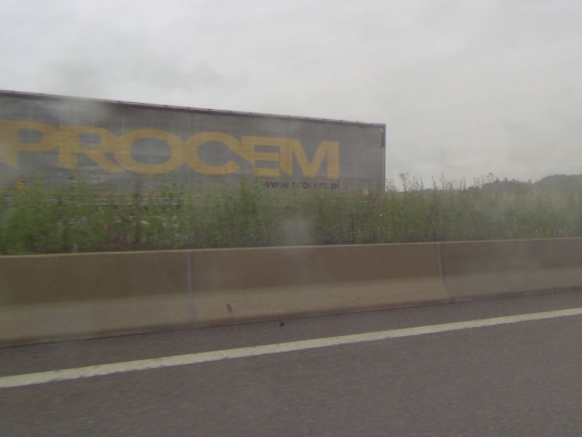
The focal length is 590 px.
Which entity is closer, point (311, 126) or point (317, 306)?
point (317, 306)

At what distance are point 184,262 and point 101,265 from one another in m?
0.85

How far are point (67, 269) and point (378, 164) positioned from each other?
1562 centimetres

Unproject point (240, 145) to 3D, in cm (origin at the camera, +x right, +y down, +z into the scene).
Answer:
(-155, -223, 1894)

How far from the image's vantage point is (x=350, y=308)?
7427 millimetres

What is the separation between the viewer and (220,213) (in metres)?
8.05

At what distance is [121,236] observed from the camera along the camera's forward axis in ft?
24.0

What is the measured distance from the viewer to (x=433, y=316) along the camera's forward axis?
7097 mm

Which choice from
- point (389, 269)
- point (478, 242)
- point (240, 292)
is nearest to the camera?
point (240, 292)

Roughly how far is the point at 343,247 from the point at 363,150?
13.4 metres

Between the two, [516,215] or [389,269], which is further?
[516,215]

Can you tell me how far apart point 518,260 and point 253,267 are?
4.28 meters

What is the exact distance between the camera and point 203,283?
691cm

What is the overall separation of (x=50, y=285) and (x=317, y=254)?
2971 mm

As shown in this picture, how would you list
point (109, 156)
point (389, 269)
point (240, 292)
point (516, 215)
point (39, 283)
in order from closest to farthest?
point (39, 283) → point (240, 292) → point (389, 269) → point (516, 215) → point (109, 156)

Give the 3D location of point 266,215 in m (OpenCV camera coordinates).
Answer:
(-0.32, -0.04, 8.20)

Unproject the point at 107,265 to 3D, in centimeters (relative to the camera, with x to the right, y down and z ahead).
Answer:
(-191, 47, 654)

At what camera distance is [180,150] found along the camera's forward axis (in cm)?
1816

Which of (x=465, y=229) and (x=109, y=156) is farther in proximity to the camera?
(x=109, y=156)

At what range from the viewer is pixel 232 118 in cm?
1871

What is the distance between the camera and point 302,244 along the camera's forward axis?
841 cm

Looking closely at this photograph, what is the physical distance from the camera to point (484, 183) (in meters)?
9.73

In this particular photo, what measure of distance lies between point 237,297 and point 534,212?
5.59 metres
